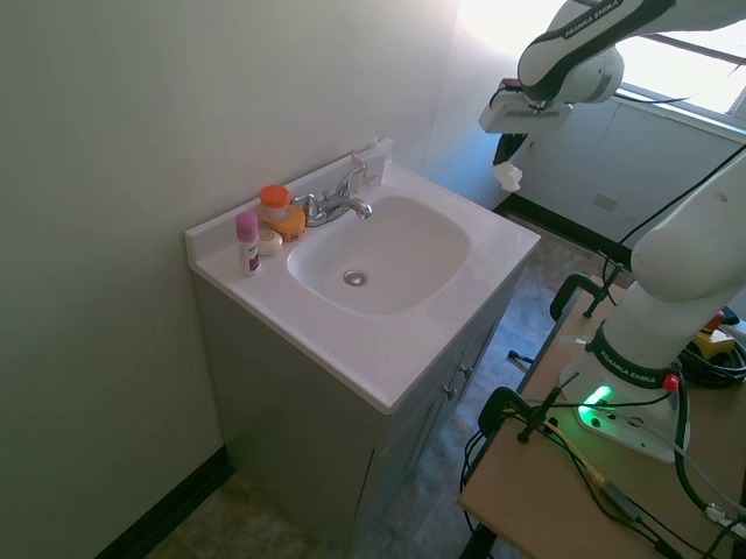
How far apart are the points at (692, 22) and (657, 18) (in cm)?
4.3
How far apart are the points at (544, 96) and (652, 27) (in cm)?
17.3
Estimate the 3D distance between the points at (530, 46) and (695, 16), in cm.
22.7
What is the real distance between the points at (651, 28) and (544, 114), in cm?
33.3
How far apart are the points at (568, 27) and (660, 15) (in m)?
0.13
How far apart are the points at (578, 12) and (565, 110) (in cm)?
21.3
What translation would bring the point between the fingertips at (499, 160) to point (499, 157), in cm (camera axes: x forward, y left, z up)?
-1.7, 0.5, 0.1
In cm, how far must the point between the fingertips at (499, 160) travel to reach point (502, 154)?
2.9
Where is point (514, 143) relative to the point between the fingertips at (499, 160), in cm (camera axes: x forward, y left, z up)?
-4.6, -2.0, 2.3
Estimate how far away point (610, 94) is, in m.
0.78
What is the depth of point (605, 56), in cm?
73.7
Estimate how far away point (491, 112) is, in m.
0.90
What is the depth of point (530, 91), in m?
0.76
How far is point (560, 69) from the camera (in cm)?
70.4
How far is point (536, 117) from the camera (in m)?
0.94
